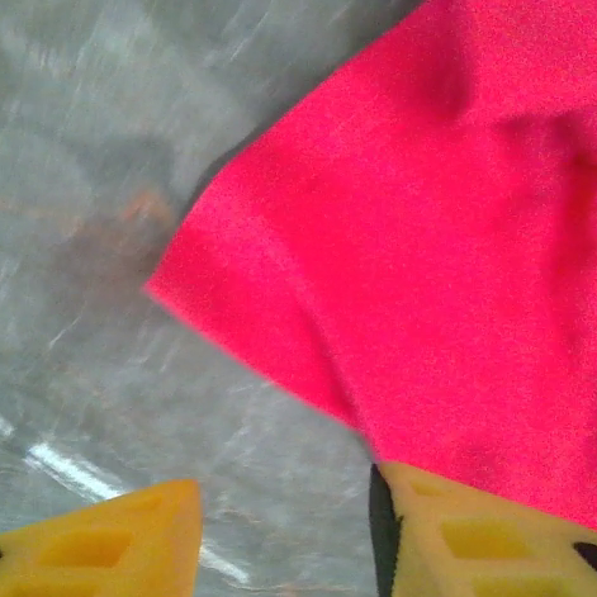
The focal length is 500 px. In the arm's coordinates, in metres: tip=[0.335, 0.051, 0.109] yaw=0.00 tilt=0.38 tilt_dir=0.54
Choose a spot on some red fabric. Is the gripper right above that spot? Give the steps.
Red fabric: pixel (445, 252)
Spot straight below the gripper: (201, 336)
Gap right in the picture ≈ 0.097 m
Gap up in the picture ≈ 0.026 m
Picture right, in the arm's axes = (cos(yaw), sin(yaw)) = (cos(0.00), sin(0.00)) = (1.000, 0.000)
Picture up, in the arm's axes = (-sin(yaw), cos(yaw)) = (0.000, 1.000)
Move = gap right × picture right + gap up × picture up = 0.097 × (1.000, 0.000) + 0.026 × (0.000, 1.000) = (0.097, 0.026) m
New position = tip + move = (0.335, 0.051) + (0.097, 0.026) = (0.432, 0.077) m
Length of the move = √(0.097² + 0.026²) = 0.100 m
Lined up (within 0.02 m)? 0.100 ≥ 0.02, so no
